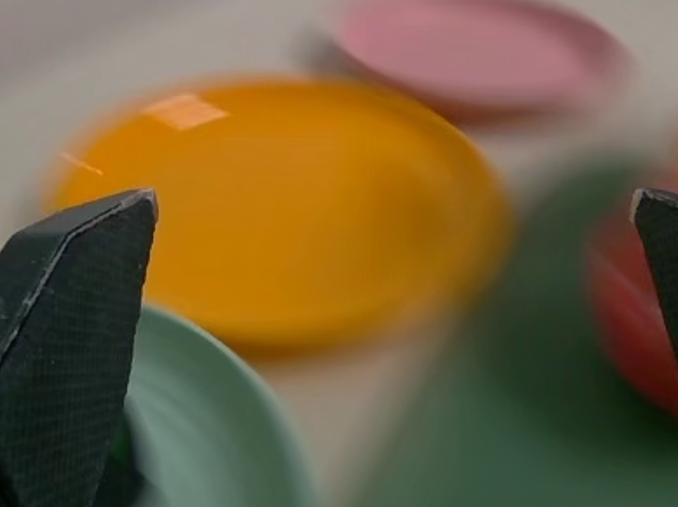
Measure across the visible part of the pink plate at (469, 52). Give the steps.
Actual size ~ 17.8 cm
Edges: (338, 34), (616, 74)
Apparent size = sqrt((616 - 338)**2 + (74 - 34)**2) = 281 px
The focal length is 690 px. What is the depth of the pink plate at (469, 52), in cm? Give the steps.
Depth = focal length * actual size / apparent size = 690 * 17.8 / 281 = 43.7 cm
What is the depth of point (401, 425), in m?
0.22
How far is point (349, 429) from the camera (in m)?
0.22
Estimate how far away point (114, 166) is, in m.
0.32
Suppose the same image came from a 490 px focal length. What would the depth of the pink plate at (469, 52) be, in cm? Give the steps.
Depth = focal length * actual size / apparent size = 490 * 17.8 / 281 = 31.0 cm
